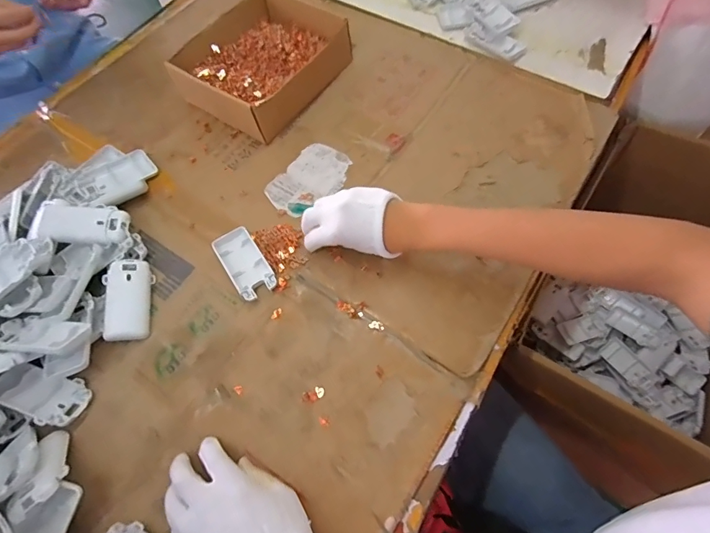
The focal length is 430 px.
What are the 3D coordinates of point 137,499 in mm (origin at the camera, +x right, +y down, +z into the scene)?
(-207, 222, 419)

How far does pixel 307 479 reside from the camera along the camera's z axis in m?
0.42

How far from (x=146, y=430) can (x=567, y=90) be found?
0.69 meters

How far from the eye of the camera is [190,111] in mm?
640

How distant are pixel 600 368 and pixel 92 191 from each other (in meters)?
0.85

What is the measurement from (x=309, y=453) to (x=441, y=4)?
691 millimetres

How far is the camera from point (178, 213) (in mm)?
560

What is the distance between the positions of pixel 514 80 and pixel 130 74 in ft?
2.00

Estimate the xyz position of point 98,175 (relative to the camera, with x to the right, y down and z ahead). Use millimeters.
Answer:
(-336, -120, 569)

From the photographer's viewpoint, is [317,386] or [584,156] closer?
[317,386]

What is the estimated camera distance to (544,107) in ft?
1.91

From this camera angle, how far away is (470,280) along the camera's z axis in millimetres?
488

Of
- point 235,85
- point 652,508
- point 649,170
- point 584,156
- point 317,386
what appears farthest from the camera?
point 649,170

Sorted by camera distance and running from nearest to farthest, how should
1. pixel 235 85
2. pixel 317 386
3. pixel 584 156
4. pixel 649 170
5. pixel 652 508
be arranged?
pixel 652 508 < pixel 317 386 < pixel 584 156 < pixel 235 85 < pixel 649 170

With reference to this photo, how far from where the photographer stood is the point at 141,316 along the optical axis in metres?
0.49

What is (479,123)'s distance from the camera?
0.59 meters

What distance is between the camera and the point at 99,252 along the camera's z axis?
1.628 feet

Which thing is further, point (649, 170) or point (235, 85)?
point (649, 170)

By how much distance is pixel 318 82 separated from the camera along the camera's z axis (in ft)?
2.02

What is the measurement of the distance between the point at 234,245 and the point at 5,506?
30.8 cm

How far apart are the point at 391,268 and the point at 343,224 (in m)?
0.09

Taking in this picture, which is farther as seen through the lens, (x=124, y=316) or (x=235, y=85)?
(x=235, y=85)

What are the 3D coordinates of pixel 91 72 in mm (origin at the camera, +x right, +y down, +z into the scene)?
(-434, -321, 712)
